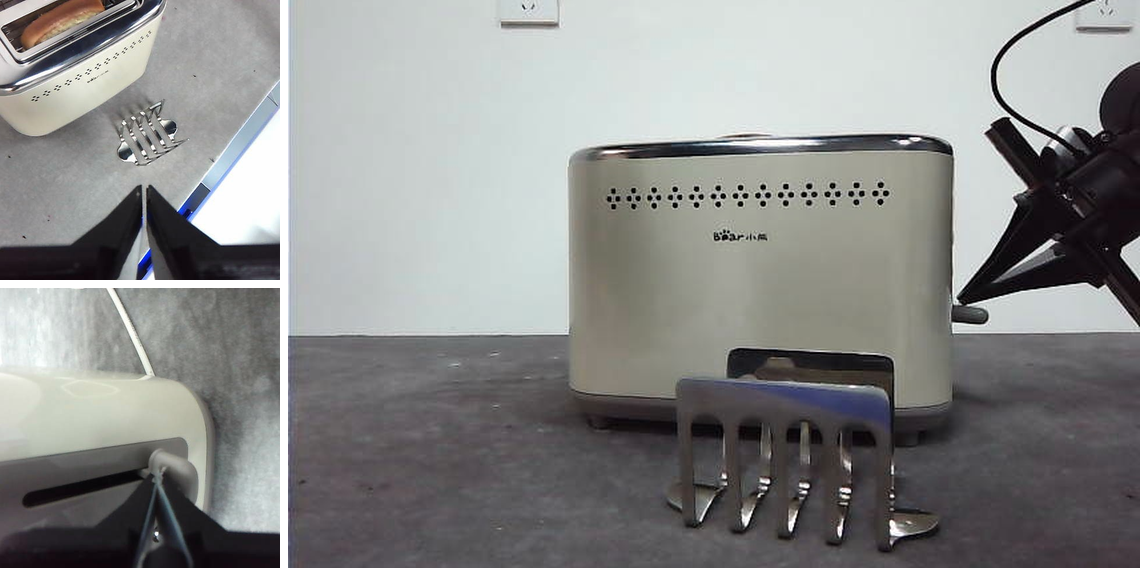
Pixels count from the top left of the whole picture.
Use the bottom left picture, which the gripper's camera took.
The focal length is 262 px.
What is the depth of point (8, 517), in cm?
10.6
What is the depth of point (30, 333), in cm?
50.3
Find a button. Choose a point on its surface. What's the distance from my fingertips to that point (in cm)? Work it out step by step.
Where the fingertips would meet: pixel (162, 477), depth ≈ 13.4 cm
Button: pixel (172, 466), depth ≈ 13.9 cm
Forward = object depth - fingertip depth = 13.9 - 13.4 = 0.5 cm
Right of the fingertips ≈ 0.6 cm
Down from the fingertips ≈ -0.5 cm
Distance = sqrt(forward^2 + right^2 + down^2) = sqrt(0.5^2 + 0.6^2 + (-0.5)^2) = 0.9 cm
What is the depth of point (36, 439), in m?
0.113
